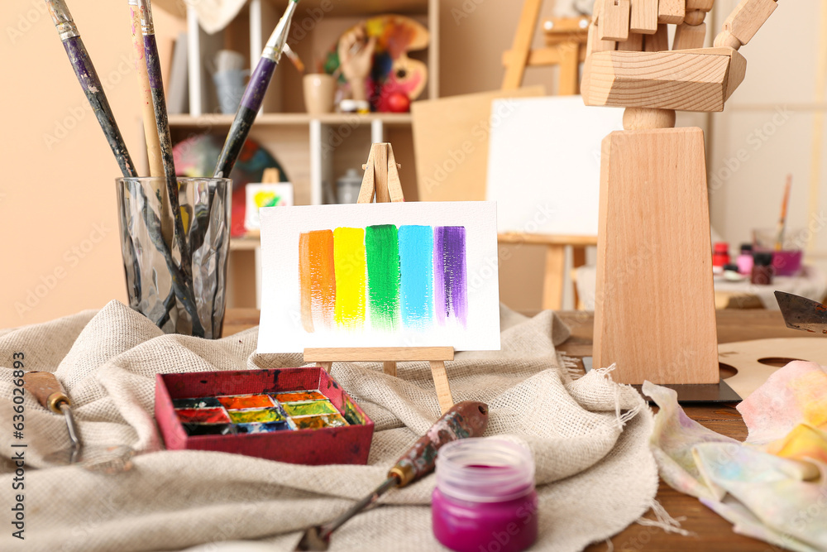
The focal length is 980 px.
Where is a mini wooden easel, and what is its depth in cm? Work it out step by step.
Location: (389, 357)
Opposite edges: (376, 143), (443, 411)
Apparent size = √((443 − 376)² + (411 − 143)²) = 276 px
Real size ≈ 16.0 cm
Distance from the camera = focal length × real size ÷ apparent size = 980 × 16.0 ÷ 276 = 56.8 cm
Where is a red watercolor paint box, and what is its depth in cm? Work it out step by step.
Location: (264, 415)
Opposite edges: (155, 403), (371, 428)
Apparent size = √((371 − 155)² + (428 − 403)²) = 217 px
Real size ≈ 11.1 cm
Distance from the camera = focal length × real size ÷ apparent size = 980 × 11.1 ÷ 217 = 50.1 cm
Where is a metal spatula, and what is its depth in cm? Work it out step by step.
Location: (78, 449)
Opposite edges: (26, 372), (112, 472)
Apparent size = √((112 − 26)² + (472 − 372)²) = 132 px
Real size ≈ 6.5 cm
Distance from the camera = focal length × real size ÷ apparent size = 980 × 6.5 ÷ 132 = 48.3 cm
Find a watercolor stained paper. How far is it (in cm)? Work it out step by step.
Location: (380, 276)
Opposite edges: (263, 279), (496, 272)
Apparent size = √((496 − 263)² + (279 − 272)²) = 233 px
Real size ≈ 13.7 cm
Distance from the camera = focal length × real size ÷ apparent size = 980 × 13.7 ÷ 233 = 57.6 cm
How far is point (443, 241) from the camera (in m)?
0.574
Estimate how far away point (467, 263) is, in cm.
57.4
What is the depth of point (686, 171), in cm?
59.9
